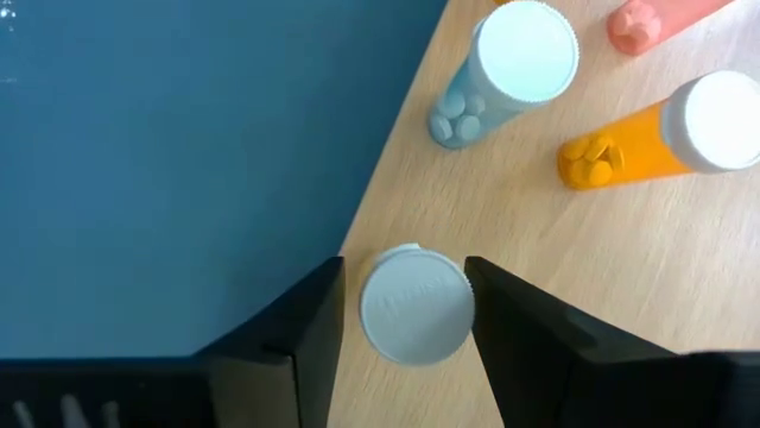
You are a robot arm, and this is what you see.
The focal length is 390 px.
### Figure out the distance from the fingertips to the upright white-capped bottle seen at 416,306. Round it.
Looks like 1 in.

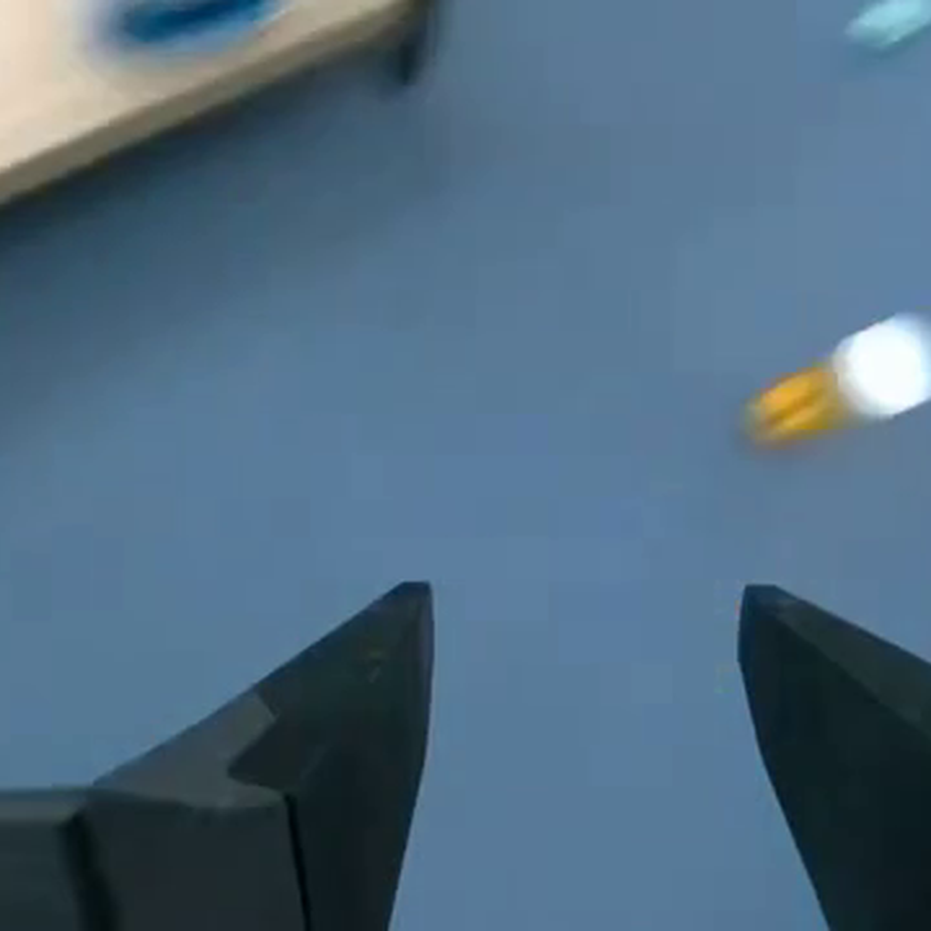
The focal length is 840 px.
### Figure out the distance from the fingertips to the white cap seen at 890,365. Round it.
Looks like 7 in.

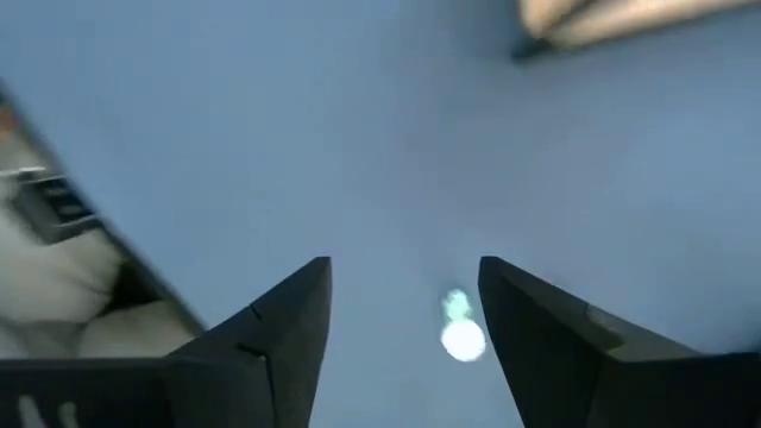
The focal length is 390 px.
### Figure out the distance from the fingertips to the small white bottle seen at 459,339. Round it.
Looks like 7 in.

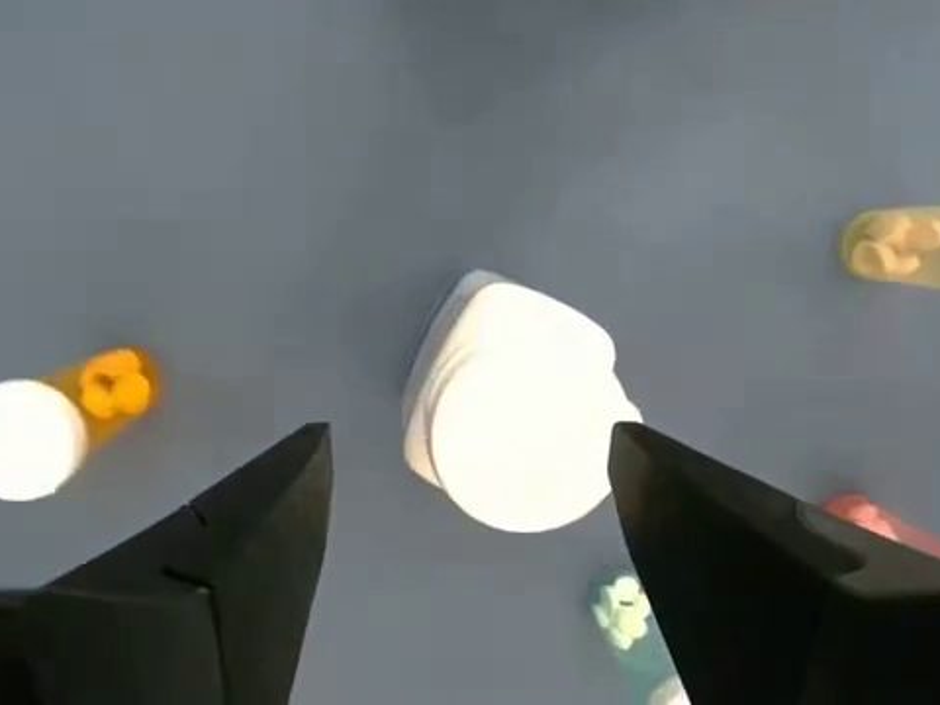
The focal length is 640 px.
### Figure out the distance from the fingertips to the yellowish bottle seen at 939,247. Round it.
Looks like 6 in.

